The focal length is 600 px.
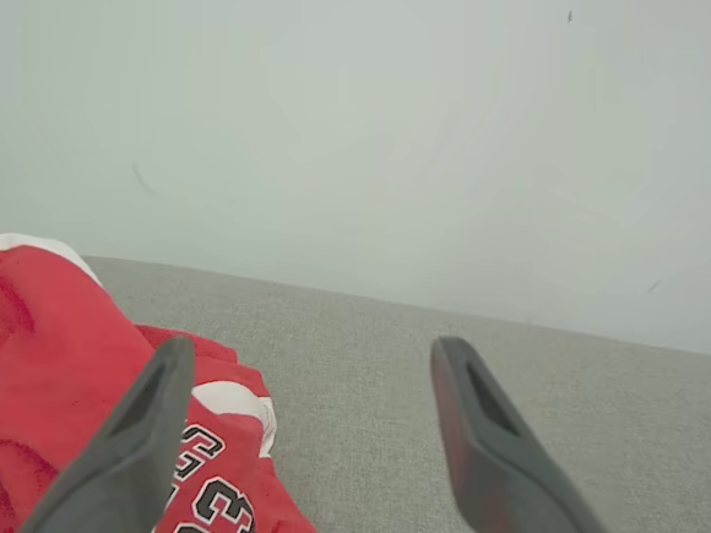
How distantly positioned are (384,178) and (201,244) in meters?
0.213

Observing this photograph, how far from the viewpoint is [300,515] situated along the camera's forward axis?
0.260 meters

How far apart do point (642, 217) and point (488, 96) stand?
0.208 m

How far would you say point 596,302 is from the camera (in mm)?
684

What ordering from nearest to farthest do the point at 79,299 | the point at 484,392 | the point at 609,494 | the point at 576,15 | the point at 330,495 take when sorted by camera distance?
the point at 484,392, the point at 79,299, the point at 330,495, the point at 609,494, the point at 576,15

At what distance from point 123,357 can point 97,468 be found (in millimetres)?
156

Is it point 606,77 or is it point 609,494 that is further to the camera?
point 606,77

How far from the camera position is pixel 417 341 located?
0.431m

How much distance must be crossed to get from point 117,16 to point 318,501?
0.498 meters

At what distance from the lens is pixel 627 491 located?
12.75 inches

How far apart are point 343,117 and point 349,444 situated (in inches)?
14.66

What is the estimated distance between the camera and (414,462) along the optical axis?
31.3 centimetres

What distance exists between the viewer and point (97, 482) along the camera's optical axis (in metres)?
0.071

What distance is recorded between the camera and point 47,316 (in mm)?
221

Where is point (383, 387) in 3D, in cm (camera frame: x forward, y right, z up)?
(37.0, 1.6, -7.5)

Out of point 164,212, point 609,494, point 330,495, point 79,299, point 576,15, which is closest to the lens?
point 79,299

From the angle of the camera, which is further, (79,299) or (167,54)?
(167,54)

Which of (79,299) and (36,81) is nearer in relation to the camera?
(79,299)

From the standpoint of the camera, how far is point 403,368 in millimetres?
393

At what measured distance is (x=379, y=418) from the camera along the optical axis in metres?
0.340

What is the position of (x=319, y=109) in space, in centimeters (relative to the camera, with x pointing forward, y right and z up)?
(59.6, -3.7, 15.5)

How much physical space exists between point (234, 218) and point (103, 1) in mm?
243

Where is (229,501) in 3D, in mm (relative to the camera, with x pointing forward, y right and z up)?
(215, -47, -87)
